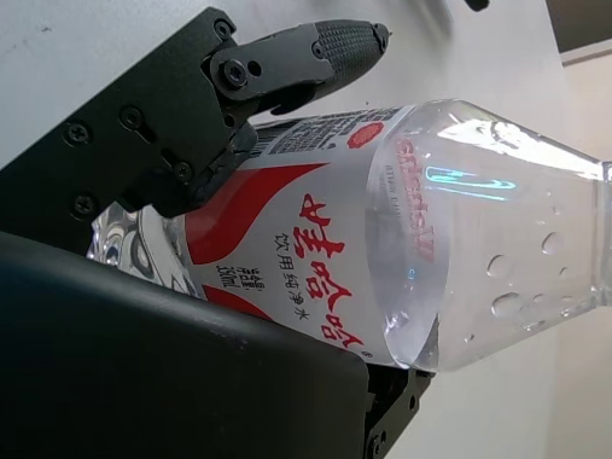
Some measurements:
Input: Is pixel <149, 116> less than 10 cm out from the lens?
Output: Yep.
Input: Along the viewing direction, how far away is pixel <240, 17>?
Output: About 21.9 cm.
Input: camera to pixel <156, 85> distance pls
Output: About 8.2 cm.
